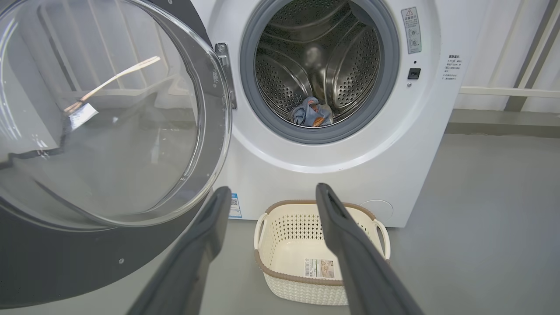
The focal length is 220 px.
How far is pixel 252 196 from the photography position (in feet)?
1.99

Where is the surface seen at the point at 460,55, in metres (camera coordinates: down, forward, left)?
(-0.176, 0.368, -0.327)

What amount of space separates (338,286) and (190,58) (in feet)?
1.46

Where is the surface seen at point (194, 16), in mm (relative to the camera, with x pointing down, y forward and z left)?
(-211, 323, 130)

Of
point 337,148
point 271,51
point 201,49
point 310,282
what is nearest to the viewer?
point 201,49

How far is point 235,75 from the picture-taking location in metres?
0.45

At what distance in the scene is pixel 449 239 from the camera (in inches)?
23.18

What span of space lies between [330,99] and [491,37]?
1.01 m

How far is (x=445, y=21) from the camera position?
34.6 centimetres

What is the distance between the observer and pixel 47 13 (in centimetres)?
15.6

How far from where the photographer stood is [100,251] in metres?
0.24

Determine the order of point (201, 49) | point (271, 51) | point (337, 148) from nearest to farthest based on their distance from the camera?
point (201, 49) → point (337, 148) → point (271, 51)

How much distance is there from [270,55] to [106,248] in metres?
0.68

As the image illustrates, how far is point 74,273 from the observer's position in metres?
0.21

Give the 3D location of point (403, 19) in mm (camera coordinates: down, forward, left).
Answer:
(-237, 365, -220)

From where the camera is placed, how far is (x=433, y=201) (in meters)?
0.72

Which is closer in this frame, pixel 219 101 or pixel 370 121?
pixel 219 101

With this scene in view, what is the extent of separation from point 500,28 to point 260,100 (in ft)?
4.45

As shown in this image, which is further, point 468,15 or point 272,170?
point 272,170

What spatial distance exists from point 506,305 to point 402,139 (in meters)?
0.43

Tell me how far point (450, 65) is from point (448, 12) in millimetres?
90

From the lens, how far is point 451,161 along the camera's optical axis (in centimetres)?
93.4

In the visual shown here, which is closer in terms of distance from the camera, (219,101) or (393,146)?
(219,101)
